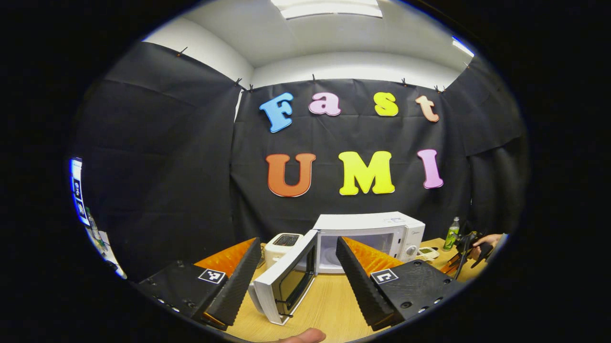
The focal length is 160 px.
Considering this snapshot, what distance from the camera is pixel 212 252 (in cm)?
69.9

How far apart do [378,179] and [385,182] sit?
0.163ft

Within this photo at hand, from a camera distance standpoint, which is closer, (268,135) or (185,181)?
(185,181)

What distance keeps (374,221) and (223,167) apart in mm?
908

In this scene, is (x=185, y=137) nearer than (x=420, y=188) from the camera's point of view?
Yes

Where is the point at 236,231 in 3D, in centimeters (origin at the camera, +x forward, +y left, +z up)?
(90.0, 46.1, -44.7)

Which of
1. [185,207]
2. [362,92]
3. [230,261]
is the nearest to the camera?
[230,261]

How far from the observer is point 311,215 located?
2.721 feet

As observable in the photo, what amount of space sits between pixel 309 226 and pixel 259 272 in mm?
423

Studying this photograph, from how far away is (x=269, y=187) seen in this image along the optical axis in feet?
2.94

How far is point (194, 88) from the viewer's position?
63.3cm

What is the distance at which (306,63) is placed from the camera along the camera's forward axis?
141.4cm

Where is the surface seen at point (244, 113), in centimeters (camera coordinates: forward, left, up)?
(101.7, 45.7, 52.0)

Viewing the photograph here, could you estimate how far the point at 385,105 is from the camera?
856 mm

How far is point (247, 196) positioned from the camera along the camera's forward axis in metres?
0.89

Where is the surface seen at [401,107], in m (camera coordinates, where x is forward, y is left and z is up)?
(0.827, -0.689, 0.531)

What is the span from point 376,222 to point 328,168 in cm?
47.1

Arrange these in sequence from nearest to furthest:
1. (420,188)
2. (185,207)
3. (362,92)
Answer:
(185,207) < (420,188) < (362,92)

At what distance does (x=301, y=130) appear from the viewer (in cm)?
94.2

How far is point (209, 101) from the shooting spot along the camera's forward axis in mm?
760

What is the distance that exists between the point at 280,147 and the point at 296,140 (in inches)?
4.29

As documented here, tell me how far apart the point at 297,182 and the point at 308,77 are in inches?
37.36
